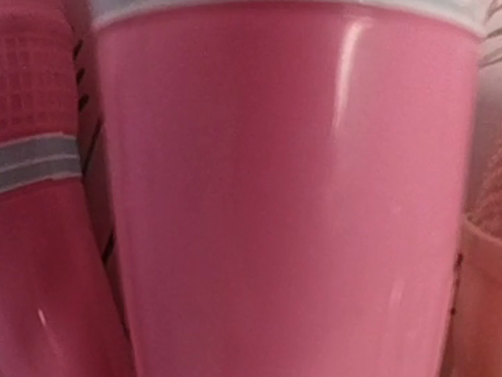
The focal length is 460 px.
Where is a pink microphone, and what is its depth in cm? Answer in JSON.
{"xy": [289, 74], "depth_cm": 3.9}
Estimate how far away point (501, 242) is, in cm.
6.1
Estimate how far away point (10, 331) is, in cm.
7.7
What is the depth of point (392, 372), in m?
0.050
